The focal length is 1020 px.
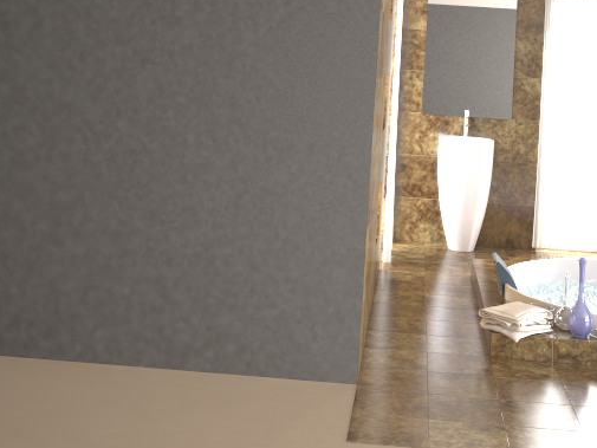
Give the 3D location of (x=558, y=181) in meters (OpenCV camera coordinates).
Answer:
(2.19, -0.33, 8.73)

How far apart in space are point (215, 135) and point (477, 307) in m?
2.47

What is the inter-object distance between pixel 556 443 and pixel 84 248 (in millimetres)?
2368

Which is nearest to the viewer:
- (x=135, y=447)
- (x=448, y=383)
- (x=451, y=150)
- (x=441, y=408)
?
(x=135, y=447)

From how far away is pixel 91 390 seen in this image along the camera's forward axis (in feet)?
16.5

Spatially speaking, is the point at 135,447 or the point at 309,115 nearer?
the point at 135,447

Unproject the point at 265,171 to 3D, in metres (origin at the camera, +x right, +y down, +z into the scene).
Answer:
(-0.16, -0.25, 5.16)

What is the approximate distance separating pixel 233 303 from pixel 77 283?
0.77m

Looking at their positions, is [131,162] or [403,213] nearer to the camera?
[131,162]

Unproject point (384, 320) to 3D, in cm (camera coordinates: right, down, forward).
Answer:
(52, 55, 642)

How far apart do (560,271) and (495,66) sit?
2.06 metres

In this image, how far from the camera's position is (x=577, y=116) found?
865cm

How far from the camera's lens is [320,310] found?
5230mm

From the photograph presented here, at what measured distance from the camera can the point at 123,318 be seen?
211 inches

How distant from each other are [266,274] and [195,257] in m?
0.36

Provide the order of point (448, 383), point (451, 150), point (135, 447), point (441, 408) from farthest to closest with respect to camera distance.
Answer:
point (451, 150) > point (448, 383) > point (441, 408) > point (135, 447)

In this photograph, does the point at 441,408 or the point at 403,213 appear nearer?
the point at 441,408

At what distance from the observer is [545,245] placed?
28.9 feet

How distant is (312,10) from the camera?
5.00 metres

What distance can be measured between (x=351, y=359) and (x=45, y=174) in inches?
68.6

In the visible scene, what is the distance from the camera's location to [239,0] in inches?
198

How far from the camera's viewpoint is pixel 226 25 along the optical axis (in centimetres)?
506

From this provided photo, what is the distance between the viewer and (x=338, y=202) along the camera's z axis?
5.14 meters
